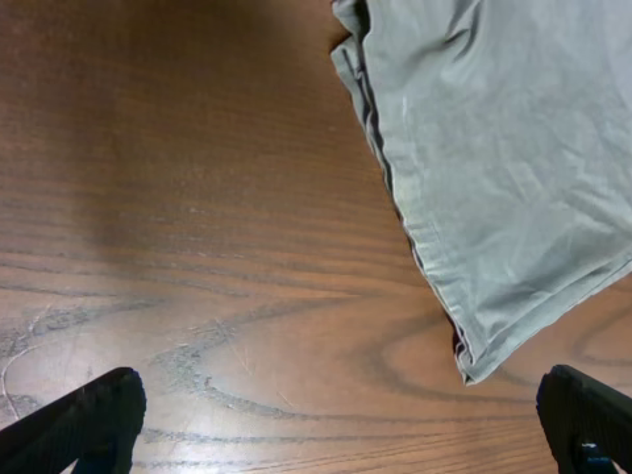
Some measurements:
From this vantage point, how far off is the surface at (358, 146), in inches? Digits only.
10.0
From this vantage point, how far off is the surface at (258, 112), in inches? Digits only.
9.1
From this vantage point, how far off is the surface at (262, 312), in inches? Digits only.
9.4
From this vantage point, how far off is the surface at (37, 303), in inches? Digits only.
7.9
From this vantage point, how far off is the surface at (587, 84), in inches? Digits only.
12.5
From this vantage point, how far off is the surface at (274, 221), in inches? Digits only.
9.4
